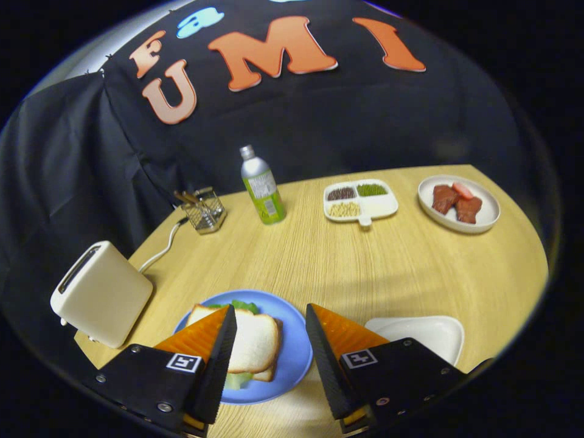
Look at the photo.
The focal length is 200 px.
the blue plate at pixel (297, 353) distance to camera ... 185 mm
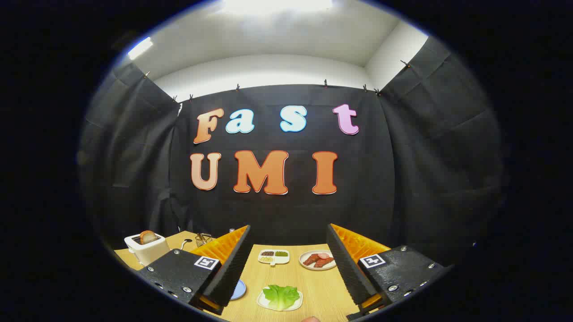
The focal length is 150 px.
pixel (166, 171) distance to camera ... 1011 mm
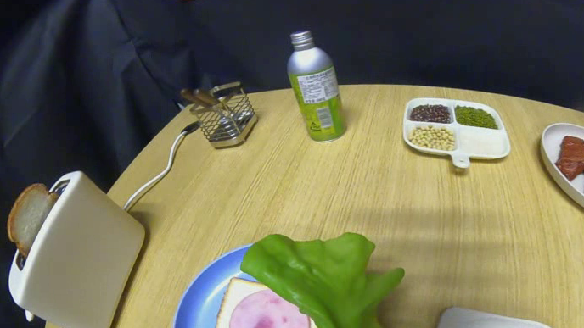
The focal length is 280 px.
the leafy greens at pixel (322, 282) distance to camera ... 144 mm
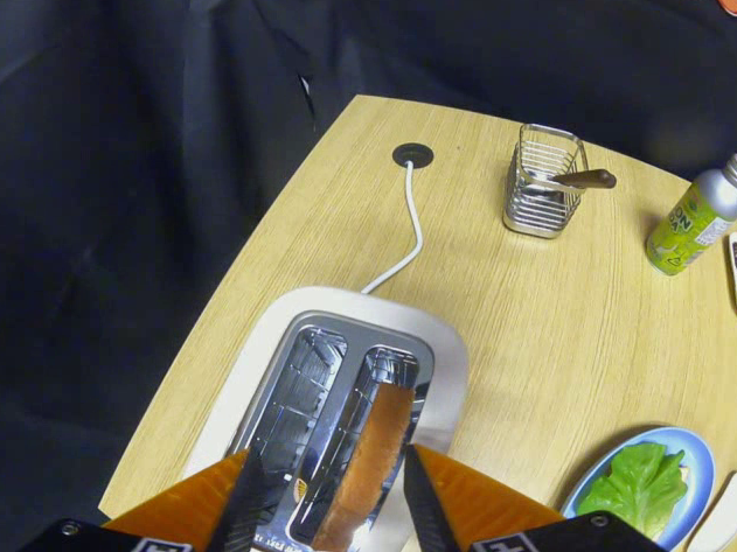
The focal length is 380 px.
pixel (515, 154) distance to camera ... 391 mm
